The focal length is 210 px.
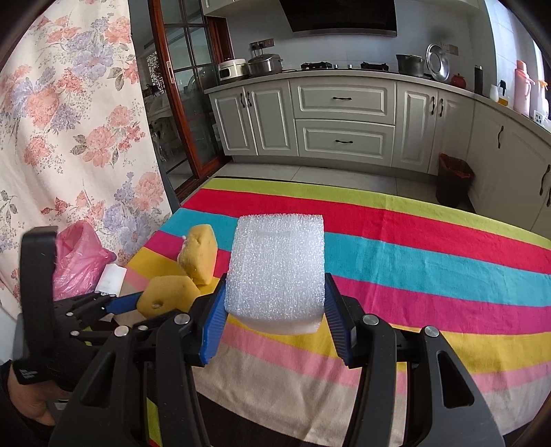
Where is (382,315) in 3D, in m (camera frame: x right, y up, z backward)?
(0.106, -0.089, -0.179)

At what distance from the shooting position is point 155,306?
18.5 cm

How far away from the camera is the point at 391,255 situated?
23.0cm

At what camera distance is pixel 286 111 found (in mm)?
1439

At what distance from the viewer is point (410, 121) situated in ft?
3.569

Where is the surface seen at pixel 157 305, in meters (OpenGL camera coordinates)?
(-0.124, -0.083, -0.186)

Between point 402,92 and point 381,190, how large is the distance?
0.722 m

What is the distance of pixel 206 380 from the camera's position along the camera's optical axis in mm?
156

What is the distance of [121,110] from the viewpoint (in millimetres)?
412

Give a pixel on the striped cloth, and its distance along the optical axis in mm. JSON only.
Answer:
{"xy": [430, 258], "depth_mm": 213}

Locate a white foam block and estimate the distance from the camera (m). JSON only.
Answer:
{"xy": [276, 268], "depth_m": 0.107}

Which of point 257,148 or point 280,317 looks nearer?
point 280,317

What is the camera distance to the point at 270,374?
0.157 m

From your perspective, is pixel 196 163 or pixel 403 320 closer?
pixel 403 320

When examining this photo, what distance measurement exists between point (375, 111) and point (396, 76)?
0.994ft

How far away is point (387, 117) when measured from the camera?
3.784ft

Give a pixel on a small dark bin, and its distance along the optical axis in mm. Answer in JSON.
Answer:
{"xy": [455, 179], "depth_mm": 953}

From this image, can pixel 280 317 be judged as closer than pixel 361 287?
Yes

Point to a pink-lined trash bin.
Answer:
(79, 261)

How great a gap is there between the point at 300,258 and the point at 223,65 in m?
2.040

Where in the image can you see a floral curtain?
[69, 120]

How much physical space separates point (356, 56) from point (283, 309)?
80.18 inches
